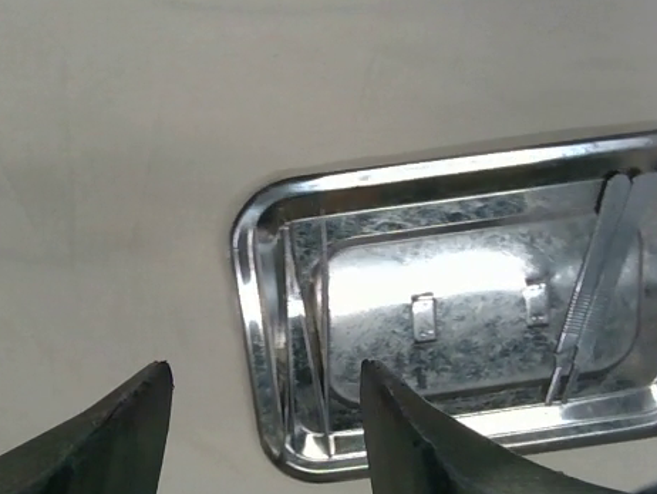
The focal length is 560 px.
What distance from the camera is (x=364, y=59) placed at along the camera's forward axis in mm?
258

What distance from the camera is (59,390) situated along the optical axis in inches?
11.07

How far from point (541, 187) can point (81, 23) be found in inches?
8.93

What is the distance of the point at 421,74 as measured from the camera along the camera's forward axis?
26.2 cm

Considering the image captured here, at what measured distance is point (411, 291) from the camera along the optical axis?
285mm

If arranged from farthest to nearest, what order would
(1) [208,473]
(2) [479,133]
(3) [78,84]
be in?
1. (1) [208,473]
2. (2) [479,133]
3. (3) [78,84]

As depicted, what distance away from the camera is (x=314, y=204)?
0.270 m

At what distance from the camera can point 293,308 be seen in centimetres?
28.2

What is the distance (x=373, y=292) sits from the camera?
11.17 inches

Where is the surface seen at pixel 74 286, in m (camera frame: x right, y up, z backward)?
(-0.127, -0.020, -0.269)

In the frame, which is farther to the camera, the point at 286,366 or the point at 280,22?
the point at 286,366

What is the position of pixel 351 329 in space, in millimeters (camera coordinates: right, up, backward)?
(12, -43, -288)

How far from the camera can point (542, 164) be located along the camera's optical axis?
27.5 centimetres

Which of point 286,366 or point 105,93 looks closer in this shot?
point 105,93

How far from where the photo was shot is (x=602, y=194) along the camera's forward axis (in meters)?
0.282

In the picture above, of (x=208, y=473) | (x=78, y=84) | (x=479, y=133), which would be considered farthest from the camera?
(x=208, y=473)

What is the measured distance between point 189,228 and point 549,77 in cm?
18.4

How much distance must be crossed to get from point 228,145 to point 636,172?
0.653 ft

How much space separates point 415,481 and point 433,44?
0.219 metres

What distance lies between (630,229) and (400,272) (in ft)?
0.388

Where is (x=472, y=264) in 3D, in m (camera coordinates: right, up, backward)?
(0.073, -0.009, -0.285)

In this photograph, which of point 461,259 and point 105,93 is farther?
point 461,259

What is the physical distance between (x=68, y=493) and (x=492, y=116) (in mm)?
246
